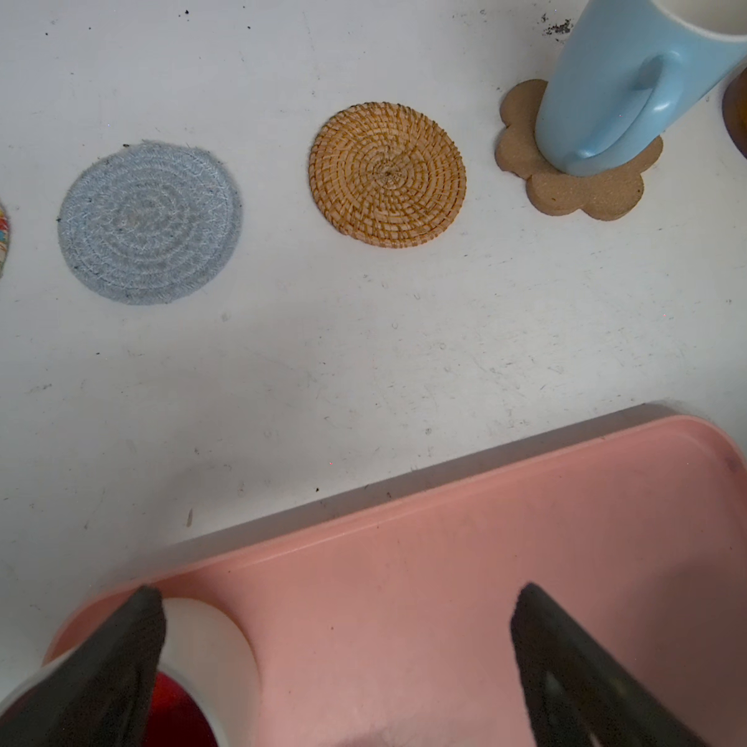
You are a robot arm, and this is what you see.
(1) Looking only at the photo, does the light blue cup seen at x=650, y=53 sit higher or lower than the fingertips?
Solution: In the photo, the light blue cup seen at x=650, y=53 appears higher than the fingertips.
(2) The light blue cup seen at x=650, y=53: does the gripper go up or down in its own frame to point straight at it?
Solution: The gripper should go up.
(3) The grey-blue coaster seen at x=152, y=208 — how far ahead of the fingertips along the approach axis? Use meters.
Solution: About 0.209m, forward only.
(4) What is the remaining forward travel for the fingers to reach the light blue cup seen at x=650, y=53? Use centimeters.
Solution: About 18.4cm along the axis.
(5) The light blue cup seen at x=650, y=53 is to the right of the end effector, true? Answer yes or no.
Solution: yes
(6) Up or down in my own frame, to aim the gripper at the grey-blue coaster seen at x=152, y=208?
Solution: Move the gripper up.
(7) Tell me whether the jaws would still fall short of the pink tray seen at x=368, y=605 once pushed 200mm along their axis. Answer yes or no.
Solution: no
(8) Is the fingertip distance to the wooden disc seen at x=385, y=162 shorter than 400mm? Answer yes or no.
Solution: yes
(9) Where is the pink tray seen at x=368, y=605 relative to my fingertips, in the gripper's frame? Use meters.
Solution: Move the gripper 0.017m to the right, 0.111m down and 0.077m forward.
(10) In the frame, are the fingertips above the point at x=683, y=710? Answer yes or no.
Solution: Yes.
